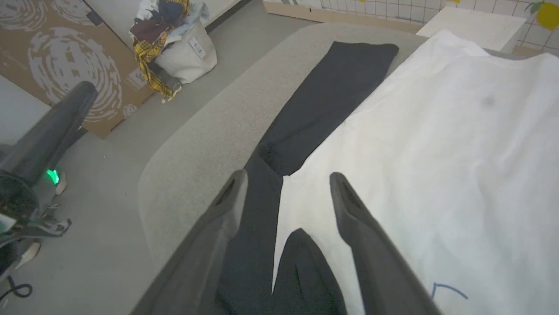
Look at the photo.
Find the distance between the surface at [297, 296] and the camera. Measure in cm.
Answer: 17 centimeters
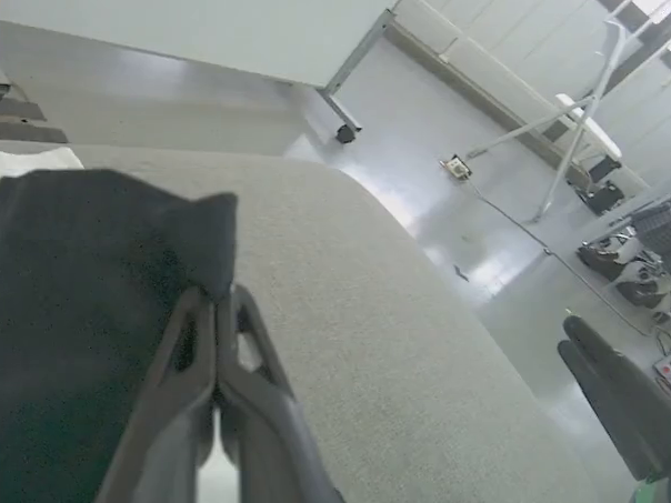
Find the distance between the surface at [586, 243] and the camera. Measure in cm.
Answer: 274 centimeters
